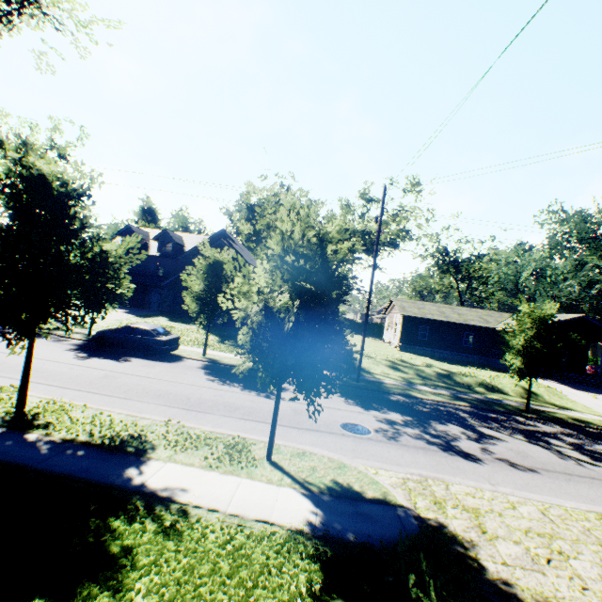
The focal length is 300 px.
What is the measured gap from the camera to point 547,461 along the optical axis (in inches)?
409

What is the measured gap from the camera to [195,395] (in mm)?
11805

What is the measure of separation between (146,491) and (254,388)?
8.35 meters

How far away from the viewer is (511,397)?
20891mm

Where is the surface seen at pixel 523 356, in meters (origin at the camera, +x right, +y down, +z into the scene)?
(12.31, 3.10, 16.66)

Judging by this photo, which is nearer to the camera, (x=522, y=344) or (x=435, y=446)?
(x=435, y=446)

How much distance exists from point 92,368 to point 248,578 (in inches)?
497

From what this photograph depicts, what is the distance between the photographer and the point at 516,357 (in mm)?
16766

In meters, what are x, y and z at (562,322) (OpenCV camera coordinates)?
(25.14, 2.03, 28.89)

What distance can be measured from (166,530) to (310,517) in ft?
8.32

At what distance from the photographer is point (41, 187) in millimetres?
7703

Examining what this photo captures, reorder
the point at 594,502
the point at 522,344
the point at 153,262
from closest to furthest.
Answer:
the point at 594,502
the point at 522,344
the point at 153,262

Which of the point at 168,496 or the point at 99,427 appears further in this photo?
the point at 99,427

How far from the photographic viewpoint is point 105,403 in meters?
9.86

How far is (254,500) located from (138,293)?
125ft

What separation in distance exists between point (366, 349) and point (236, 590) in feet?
93.0

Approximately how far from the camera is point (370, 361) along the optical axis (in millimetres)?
24859

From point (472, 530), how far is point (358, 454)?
3.23m

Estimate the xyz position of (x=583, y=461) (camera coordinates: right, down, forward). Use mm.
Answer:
(10227, 5803, 10891)

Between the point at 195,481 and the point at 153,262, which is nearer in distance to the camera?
the point at 195,481

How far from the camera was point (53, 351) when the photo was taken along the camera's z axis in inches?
600

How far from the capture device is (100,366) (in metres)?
13.8

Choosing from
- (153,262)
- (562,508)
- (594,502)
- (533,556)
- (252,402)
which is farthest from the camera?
(153,262)
